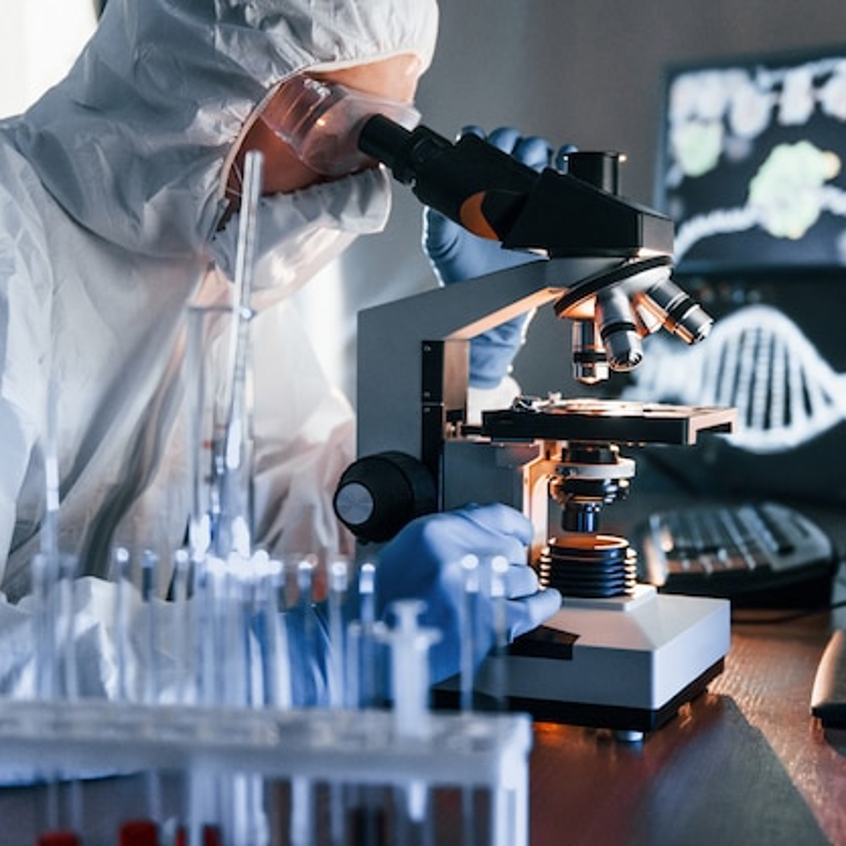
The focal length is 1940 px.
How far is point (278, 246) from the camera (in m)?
1.314
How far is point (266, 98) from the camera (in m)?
1.227
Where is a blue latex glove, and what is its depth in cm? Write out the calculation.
Location: (487, 258)
Edge pixels: (475, 386), (502, 128)
Size in pixels = sqrt((502 - 475)^2 + (386 - 128)^2) = 259 px
True size: about 18.9 cm
Distance from the camera = focal length * true size / size in pixels = 1940 * 18.9 / 259 = 141.6 cm
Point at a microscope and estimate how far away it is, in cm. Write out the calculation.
Location: (548, 433)
Edge pixels: (469, 141), (609, 725)
Size in pixels = sqrt((609 - 469)^2 + (725 - 141)^2) = 601 px
True size: about 34.8 cm
Distance from the camera = focal length * true size / size in pixels = 1940 * 34.8 / 601 = 112.3 cm
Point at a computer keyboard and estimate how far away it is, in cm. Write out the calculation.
Location: (739, 554)
Edge pixels: (638, 544), (834, 565)
Size in pixels = sqrt((834 - 638)^2 + (565 - 544)^2) = 197 px
True size: about 14.7 cm
Distance from the camera = focal length * true size / size in pixels = 1940 * 14.7 / 197 = 144.8 cm
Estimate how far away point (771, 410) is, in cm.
176.2
